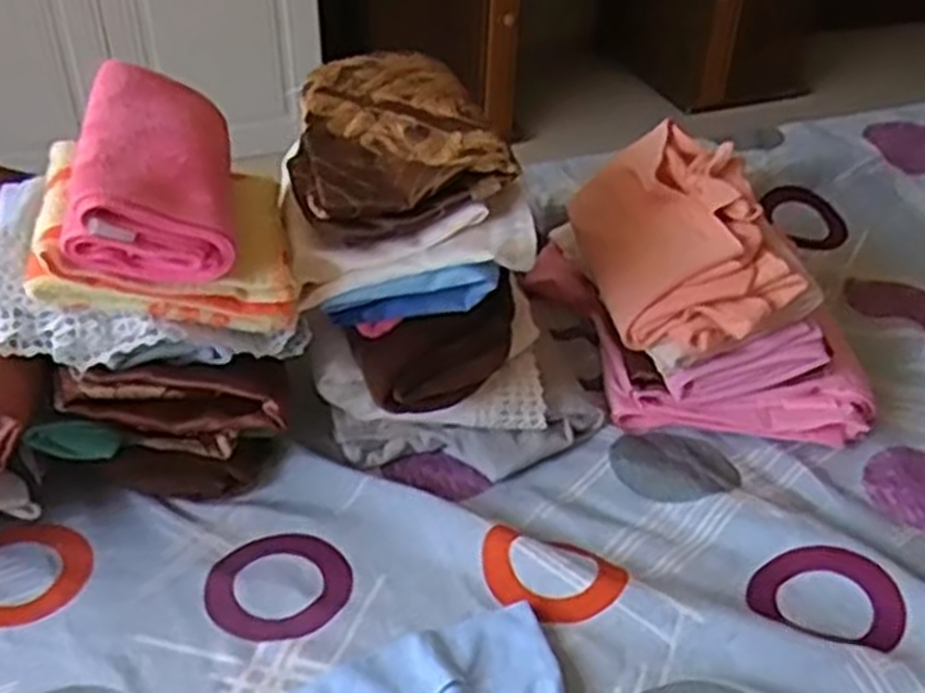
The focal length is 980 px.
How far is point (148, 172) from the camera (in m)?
0.59
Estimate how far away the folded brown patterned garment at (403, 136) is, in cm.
71.6
